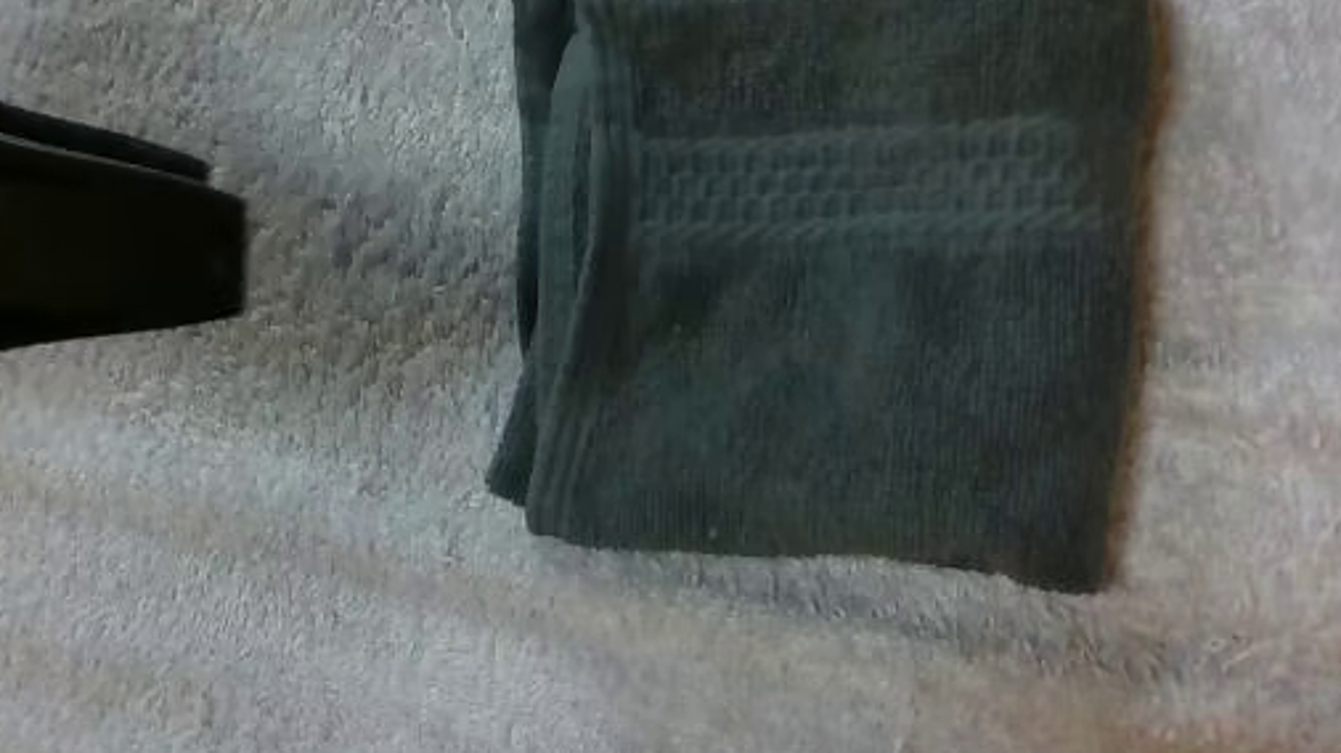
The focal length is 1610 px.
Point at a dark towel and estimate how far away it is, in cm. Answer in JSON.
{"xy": [836, 141], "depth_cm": 36.0}
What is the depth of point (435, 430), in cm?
42.4
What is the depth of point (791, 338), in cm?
36.0
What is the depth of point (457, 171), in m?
0.422
